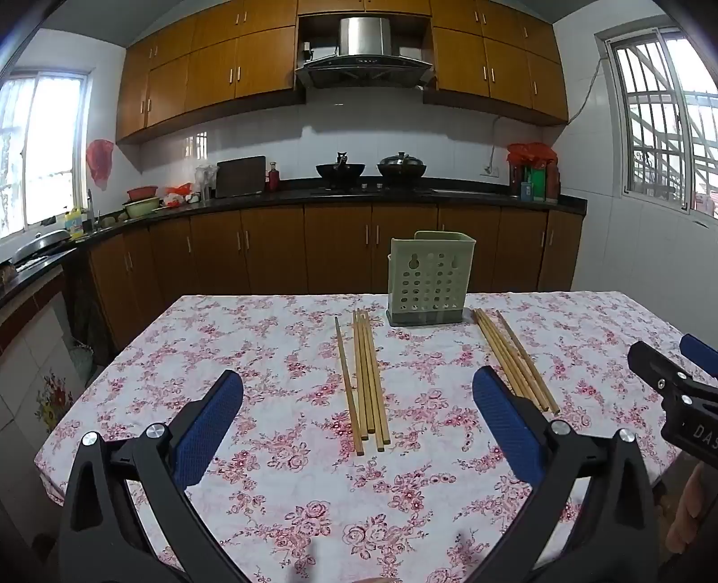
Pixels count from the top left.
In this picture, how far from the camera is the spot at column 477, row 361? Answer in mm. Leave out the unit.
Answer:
355
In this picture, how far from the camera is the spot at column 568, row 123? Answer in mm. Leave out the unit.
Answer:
1394
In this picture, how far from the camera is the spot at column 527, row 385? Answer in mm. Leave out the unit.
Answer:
292
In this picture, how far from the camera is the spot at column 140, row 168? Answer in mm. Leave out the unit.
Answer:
1807
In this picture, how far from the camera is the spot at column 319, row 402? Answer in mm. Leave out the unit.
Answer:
297
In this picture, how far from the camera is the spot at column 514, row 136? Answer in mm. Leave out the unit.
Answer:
1783
